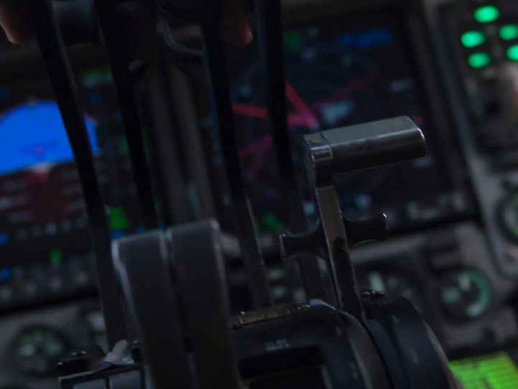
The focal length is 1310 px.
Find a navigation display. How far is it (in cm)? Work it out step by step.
Location: (346, 96)
Opposite edges: (286, 28), (437, 219)
Size in the image = √((437 - 286)² + (219 - 28)²) = 243 px
Physical size ≈ 18.8 cm
Distance from the camera = focal length · physical size / size in the image = 1310 · 18.8 / 243 = 101.3 cm
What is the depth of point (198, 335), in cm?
39.7
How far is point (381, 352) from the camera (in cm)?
43.1
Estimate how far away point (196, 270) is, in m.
0.396
